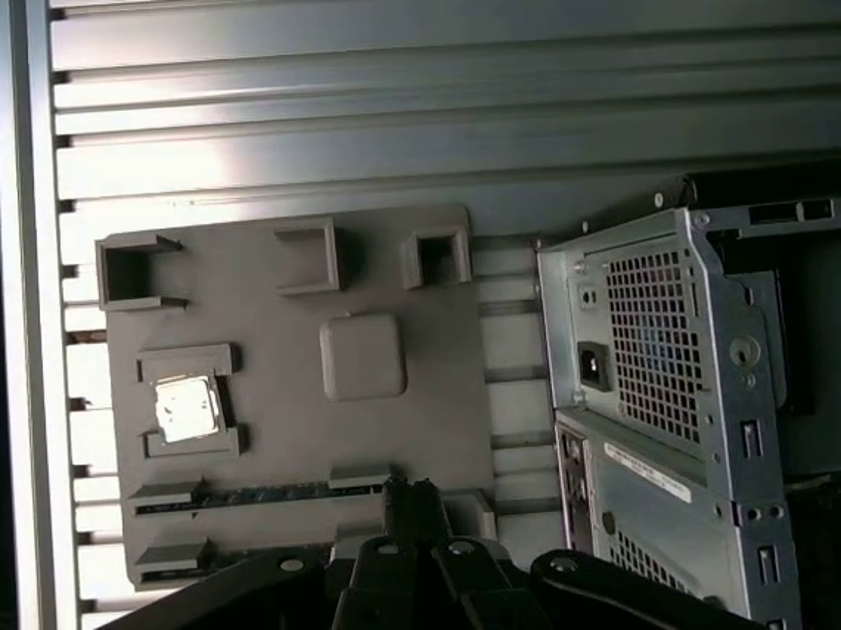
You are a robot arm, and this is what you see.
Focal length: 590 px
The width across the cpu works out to 4 centimeters.
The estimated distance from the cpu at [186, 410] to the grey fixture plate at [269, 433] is 5 centimeters.
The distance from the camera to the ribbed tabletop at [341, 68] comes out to 36 centimeters.
